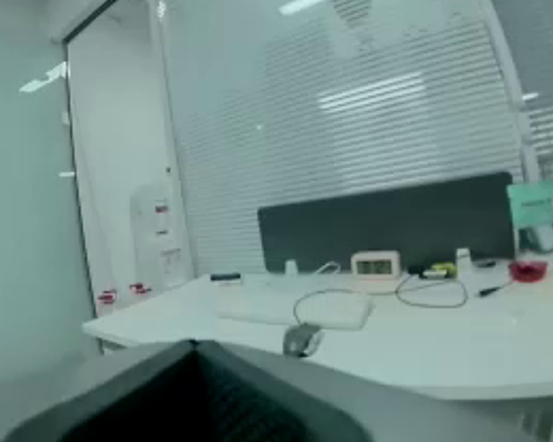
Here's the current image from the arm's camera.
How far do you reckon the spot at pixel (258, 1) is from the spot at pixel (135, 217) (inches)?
68.4 in.
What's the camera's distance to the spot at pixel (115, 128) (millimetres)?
1851 mm.
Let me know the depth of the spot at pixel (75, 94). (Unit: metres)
1.789 m.
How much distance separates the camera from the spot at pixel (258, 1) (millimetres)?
1138 mm.
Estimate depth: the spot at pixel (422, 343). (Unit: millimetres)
561 mm.
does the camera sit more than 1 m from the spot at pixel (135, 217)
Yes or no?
Yes.
